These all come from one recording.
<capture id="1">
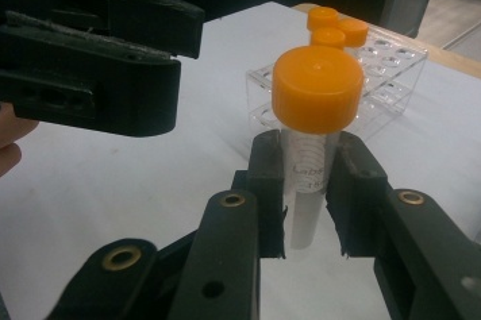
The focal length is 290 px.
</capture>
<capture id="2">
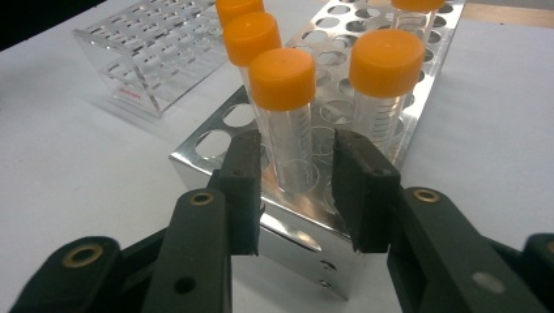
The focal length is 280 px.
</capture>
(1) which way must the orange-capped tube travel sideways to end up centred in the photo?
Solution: Left
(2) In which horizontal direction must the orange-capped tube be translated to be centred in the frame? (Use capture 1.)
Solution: Left
